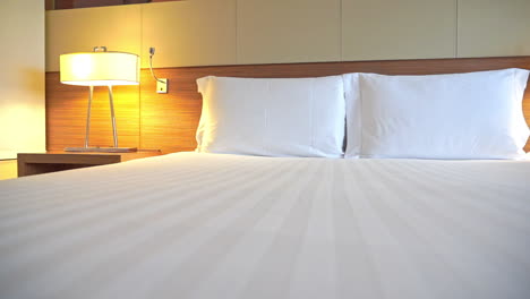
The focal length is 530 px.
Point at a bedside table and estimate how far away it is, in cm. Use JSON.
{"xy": [71, 160], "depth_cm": 250.1}
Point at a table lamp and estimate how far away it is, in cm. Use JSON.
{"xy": [100, 76], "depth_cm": 260.3}
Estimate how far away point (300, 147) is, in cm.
230.9
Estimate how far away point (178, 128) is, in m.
2.806
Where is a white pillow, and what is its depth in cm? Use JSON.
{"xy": [272, 117], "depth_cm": 235.2}
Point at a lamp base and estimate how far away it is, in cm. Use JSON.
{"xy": [102, 150], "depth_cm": 260.5}
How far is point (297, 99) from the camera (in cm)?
236.9
